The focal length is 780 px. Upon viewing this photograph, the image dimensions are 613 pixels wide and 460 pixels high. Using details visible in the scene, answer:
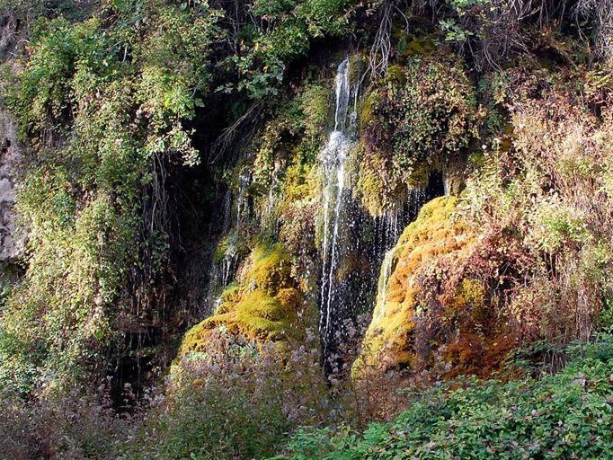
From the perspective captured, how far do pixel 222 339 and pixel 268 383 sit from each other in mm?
1720

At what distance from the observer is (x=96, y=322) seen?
1026 centimetres

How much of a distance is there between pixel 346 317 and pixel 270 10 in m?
4.68

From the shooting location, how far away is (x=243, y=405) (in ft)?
21.5

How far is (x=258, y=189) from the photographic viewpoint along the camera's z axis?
10.6 metres

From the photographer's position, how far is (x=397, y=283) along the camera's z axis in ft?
26.8

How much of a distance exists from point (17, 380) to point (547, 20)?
883 cm

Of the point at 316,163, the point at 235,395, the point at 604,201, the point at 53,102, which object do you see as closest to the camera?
the point at 235,395

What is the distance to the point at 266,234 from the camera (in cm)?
1012

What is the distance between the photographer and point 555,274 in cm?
802

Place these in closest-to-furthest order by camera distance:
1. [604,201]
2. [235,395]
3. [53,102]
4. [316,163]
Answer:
[235,395]
[604,201]
[316,163]
[53,102]

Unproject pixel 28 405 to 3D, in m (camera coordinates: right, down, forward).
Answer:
(-3.11, 1.97, 9.17)

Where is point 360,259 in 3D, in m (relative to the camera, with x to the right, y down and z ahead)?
(0.66, 0.35, 9.29)

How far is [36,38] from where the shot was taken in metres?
12.8

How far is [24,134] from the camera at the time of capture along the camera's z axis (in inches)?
478

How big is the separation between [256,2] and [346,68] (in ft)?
5.53

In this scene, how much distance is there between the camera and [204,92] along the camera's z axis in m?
11.2

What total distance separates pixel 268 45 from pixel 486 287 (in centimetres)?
494

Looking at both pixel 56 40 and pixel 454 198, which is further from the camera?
pixel 56 40

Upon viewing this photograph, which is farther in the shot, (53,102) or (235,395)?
(53,102)

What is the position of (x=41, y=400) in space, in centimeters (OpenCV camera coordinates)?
(-292, 189, 903)

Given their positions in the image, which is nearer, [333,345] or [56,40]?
[333,345]

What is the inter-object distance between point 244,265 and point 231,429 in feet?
12.3
